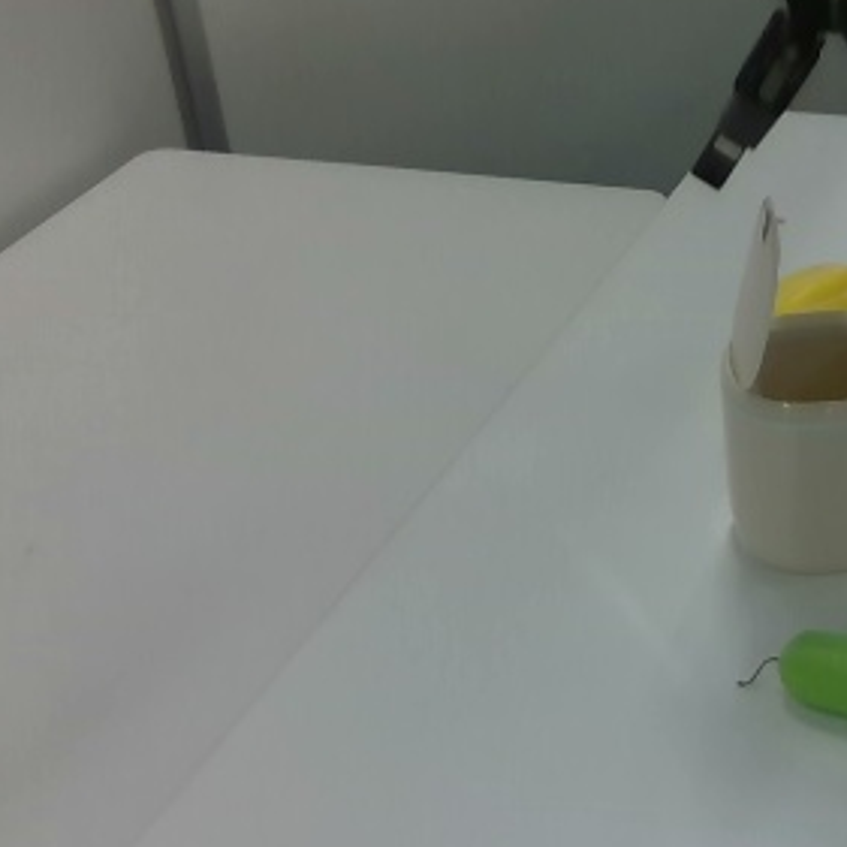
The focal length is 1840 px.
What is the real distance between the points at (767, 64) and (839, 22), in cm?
4.8
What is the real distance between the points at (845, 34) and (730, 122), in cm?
8.5
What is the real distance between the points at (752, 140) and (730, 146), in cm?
3.1
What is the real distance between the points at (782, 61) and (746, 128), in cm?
5.2
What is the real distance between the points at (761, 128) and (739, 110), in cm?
1.7
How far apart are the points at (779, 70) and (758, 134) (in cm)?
4.3
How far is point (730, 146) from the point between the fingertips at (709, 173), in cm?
3.1
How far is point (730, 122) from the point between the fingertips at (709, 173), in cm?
6.0
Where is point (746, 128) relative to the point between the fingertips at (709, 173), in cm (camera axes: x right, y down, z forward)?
1.9, -1.3, -5.6
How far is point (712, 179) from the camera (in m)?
1.124
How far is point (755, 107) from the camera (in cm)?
103.8
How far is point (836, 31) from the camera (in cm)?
102.5
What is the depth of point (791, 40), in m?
1.030
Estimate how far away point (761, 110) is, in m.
1.038
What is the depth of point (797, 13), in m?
1.020
